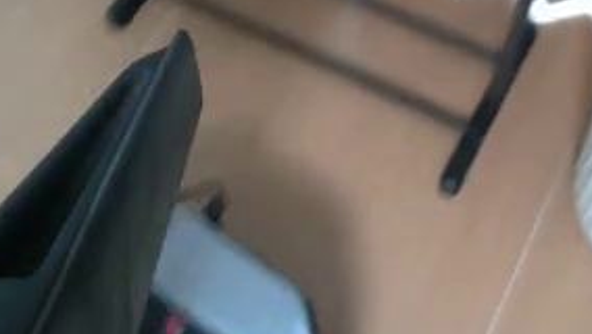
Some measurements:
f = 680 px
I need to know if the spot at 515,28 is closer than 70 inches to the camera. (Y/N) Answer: Y.
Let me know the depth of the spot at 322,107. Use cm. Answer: 130.7 centimetres.
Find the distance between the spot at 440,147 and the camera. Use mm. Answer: 1255 millimetres.
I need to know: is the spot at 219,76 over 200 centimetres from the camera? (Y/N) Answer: N.
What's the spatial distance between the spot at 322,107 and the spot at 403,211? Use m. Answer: 0.258 metres.
